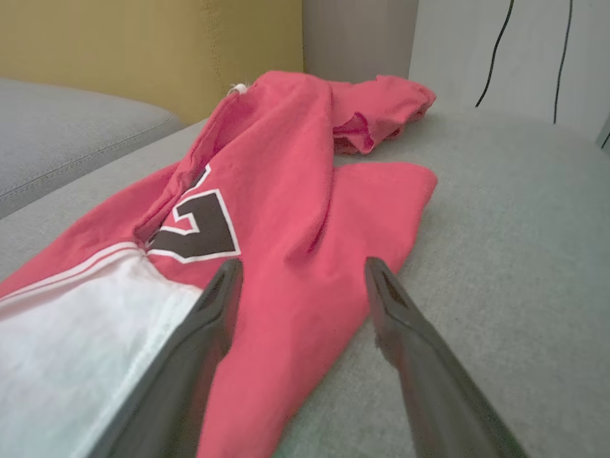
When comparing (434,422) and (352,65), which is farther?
(352,65)

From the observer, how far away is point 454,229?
19.9 cm

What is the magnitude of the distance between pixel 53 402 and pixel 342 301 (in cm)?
11.0

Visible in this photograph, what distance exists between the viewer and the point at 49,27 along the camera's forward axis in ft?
2.410

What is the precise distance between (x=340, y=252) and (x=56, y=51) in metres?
1.006

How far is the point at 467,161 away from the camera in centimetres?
27.2

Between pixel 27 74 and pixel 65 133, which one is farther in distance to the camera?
pixel 27 74

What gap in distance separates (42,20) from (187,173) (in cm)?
92.1

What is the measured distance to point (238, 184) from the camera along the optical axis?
7.43 inches

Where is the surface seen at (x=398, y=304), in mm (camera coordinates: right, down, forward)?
(26, 21, 87)

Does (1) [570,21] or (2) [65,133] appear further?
(1) [570,21]

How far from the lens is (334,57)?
747 millimetres

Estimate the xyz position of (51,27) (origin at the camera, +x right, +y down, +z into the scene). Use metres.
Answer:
(-0.612, -0.489, 0.729)

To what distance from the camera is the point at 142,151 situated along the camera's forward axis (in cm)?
33.1

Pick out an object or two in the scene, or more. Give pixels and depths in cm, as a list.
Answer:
- garment [276,159]: 21.1 cm

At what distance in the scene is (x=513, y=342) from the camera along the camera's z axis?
0.462 ft

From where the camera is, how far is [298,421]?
0.367 feet

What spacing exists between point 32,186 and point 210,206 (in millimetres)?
368
